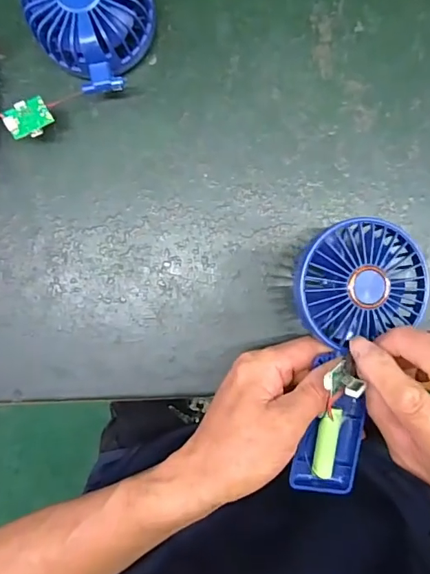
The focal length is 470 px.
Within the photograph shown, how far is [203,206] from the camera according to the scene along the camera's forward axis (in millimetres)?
366

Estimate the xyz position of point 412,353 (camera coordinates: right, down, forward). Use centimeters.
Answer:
(11.1, 3.7, 25.6)

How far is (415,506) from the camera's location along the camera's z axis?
1.527 feet

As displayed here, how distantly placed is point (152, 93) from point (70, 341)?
0.201 metres

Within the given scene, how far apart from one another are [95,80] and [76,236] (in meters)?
0.114

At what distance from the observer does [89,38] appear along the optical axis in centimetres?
32.5

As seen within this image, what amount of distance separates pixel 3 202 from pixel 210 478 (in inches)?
9.97

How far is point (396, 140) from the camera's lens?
355 mm

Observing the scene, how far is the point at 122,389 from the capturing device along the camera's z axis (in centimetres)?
37.4

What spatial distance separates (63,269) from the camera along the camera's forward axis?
0.371 meters

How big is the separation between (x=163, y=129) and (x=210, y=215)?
0.075 metres

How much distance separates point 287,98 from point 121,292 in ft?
0.643

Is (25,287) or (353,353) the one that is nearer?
(353,353)

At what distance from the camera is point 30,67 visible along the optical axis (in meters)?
0.375

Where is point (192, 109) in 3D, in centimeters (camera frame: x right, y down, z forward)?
(-1.5, -13.6, 36.6)

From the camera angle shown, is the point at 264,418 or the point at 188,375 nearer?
the point at 264,418

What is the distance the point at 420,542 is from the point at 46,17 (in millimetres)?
533

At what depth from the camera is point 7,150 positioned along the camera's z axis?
367 millimetres

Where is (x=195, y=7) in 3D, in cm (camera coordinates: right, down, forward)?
(-1.3, -21.2, 36.4)

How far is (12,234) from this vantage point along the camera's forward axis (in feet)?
1.215
